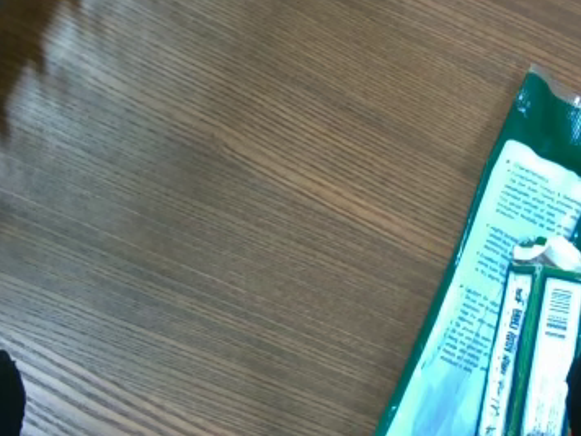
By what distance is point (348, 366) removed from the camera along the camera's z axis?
270mm

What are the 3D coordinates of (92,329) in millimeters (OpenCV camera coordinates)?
(-96, 53, 260)

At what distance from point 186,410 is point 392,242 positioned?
131mm

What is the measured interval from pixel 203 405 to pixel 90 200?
0.115 meters

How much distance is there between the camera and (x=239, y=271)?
266 millimetres

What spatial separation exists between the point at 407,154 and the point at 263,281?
99 millimetres

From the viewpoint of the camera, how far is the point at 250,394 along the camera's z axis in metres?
0.265

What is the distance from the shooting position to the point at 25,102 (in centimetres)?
26.1

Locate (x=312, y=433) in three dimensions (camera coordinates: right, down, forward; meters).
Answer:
(0.011, 0.106, 0.267)

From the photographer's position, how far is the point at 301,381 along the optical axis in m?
0.267

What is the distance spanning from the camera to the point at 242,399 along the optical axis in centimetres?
26.5

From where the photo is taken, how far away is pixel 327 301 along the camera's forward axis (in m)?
0.270

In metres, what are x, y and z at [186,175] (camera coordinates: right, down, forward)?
(-0.052, -0.022, 0.266)

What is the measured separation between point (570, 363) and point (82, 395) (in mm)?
227

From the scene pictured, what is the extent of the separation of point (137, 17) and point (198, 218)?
0.352 ft

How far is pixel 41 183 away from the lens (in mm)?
260

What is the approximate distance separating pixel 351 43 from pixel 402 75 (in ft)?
0.104

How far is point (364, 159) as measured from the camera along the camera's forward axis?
0.897ft
